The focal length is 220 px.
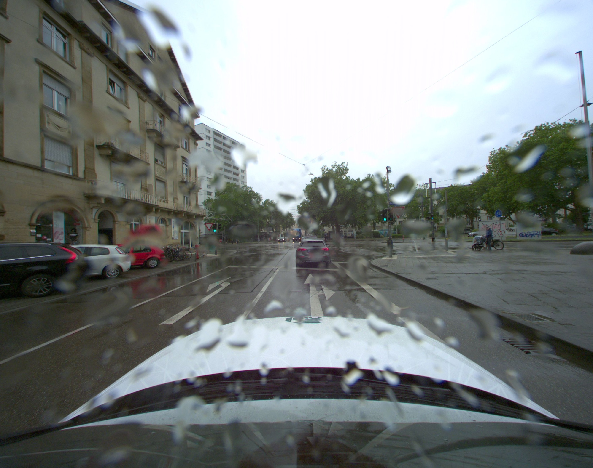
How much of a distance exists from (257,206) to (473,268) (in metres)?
71.7

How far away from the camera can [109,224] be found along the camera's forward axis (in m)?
16.8

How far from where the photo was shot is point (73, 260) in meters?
7.38

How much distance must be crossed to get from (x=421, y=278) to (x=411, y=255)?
8.76 m

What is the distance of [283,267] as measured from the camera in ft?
36.0

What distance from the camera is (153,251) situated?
41.9ft

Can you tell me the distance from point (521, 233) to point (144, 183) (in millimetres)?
36146

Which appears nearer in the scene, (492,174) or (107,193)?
(107,193)

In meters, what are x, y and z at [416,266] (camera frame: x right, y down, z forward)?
(4.72, 1.37, 9.05)

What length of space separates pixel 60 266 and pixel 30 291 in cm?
92

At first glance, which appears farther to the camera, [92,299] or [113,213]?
[113,213]

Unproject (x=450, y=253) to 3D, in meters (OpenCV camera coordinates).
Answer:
(9.77, 1.35, 14.47)

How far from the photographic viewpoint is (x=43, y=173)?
12279 mm

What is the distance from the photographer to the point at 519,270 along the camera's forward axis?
717 cm

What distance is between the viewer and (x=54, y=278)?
7100mm

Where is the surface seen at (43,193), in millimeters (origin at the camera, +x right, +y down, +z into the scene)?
(-14146, -2110, 12192)

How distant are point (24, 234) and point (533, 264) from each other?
22.7 metres

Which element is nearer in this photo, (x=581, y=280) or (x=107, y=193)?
(x=581, y=280)

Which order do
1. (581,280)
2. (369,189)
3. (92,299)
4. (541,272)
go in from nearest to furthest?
(581,280) → (541,272) → (92,299) → (369,189)

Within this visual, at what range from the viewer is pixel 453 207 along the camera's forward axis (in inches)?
2731

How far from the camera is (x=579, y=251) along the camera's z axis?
34.6 feet

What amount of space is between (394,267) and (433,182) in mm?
22127

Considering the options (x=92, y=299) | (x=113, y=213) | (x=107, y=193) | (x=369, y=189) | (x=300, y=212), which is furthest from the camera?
(x=300, y=212)
